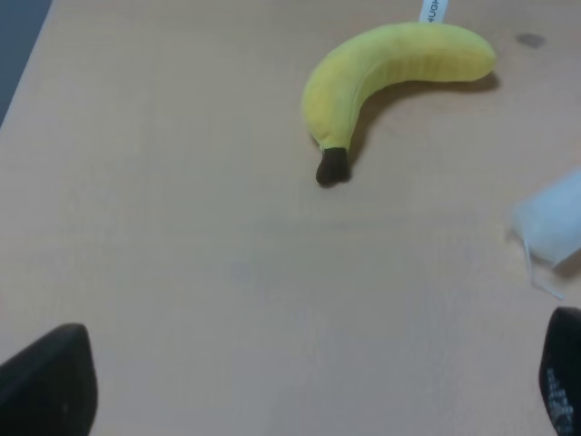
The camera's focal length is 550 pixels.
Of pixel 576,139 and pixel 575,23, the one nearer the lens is pixel 576,139.
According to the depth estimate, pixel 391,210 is 41.0 centimeters from the camera.
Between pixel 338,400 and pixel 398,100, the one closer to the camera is pixel 338,400.
